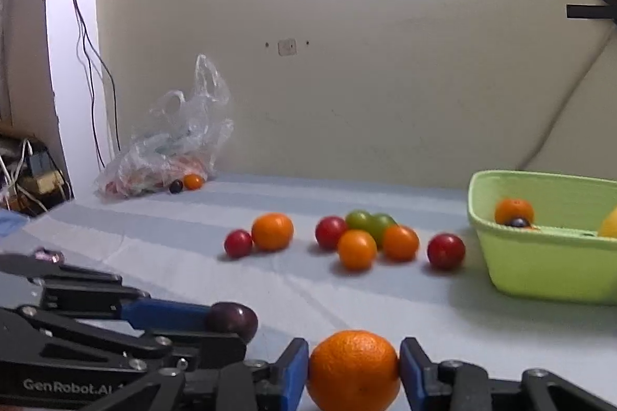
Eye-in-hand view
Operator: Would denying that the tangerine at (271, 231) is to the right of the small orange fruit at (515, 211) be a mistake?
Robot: no
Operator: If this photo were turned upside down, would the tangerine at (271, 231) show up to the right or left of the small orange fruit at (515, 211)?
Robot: right
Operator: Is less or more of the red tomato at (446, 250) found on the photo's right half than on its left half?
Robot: more
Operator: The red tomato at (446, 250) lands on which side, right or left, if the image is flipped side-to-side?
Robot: left
